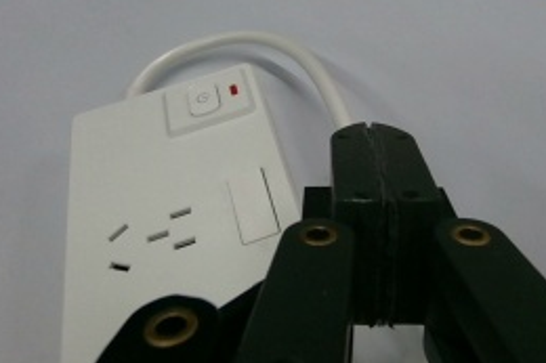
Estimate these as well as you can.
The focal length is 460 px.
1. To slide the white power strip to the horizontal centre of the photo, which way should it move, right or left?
right
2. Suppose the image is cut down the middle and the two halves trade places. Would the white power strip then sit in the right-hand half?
yes
